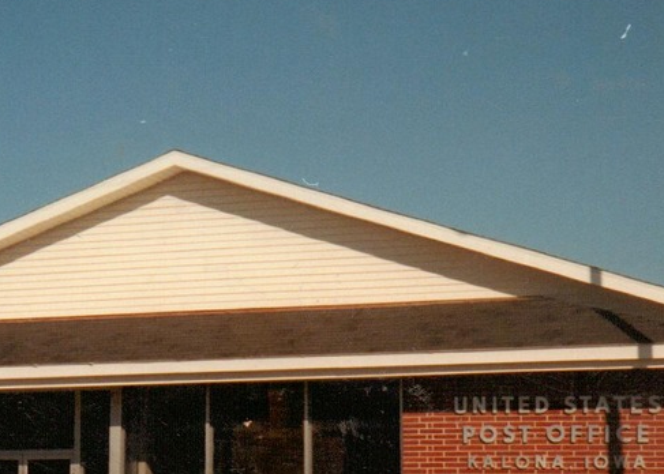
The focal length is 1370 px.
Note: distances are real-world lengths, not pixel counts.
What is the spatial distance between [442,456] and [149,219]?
18.9 ft

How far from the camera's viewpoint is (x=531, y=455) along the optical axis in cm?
1630

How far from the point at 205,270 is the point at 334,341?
300cm

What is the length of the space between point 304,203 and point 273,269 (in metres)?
1.02

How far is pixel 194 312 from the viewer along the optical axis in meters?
18.9

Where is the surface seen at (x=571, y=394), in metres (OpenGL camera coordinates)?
(2.83, -1.87, -16.33)

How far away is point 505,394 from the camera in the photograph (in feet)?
54.3

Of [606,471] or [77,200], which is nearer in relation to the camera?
[606,471]

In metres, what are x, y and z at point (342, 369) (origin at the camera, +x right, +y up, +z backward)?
(0.13, -1.60, -16.47)

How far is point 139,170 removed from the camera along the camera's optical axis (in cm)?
1937

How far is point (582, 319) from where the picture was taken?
16.6 metres

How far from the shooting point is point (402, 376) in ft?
54.4

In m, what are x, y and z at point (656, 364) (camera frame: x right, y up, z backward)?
(3.61, -1.43, -15.46)

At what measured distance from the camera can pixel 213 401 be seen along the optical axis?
1790cm

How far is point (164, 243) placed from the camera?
1945 cm

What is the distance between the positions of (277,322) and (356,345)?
167 cm

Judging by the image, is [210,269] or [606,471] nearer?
[606,471]

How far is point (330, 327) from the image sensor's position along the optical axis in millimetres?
17534

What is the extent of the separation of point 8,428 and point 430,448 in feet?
20.2

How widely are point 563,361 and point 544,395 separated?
0.88 m
